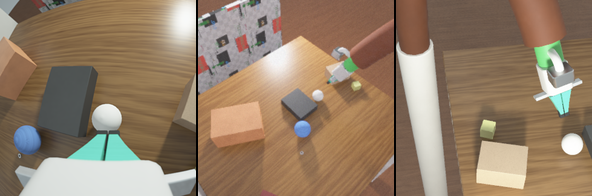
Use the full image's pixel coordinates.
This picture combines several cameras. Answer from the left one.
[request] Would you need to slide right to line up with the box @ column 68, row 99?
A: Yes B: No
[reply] B
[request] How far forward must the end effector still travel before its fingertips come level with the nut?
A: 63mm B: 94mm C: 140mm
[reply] B
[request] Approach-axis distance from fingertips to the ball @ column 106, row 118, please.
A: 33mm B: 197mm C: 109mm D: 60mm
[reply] D
